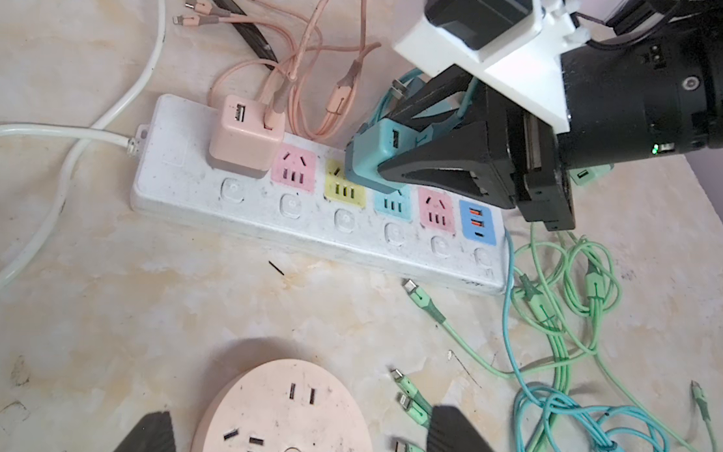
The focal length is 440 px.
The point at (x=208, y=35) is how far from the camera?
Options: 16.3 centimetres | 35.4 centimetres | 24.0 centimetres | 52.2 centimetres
35.4 centimetres
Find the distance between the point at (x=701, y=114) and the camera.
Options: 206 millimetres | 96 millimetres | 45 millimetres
206 millimetres
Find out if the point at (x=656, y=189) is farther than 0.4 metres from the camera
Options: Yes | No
Yes
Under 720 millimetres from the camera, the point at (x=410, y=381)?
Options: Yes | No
Yes
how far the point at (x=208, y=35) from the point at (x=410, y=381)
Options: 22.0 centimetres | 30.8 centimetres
30.8 centimetres
